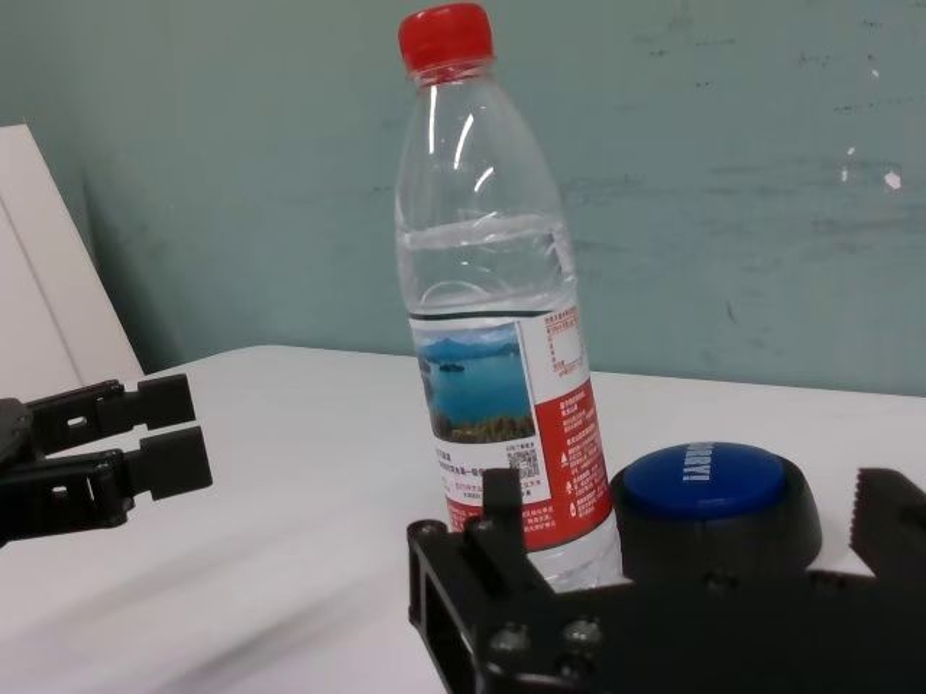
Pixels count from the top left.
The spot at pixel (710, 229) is 10 centimetres above the work surface.
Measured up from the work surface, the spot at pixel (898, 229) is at 10 centimetres.
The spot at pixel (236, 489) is 0 centimetres above the work surface.
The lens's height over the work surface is 18 centimetres.
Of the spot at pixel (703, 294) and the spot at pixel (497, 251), the spot at pixel (703, 294) is lower.
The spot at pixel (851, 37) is 20 centimetres above the work surface.
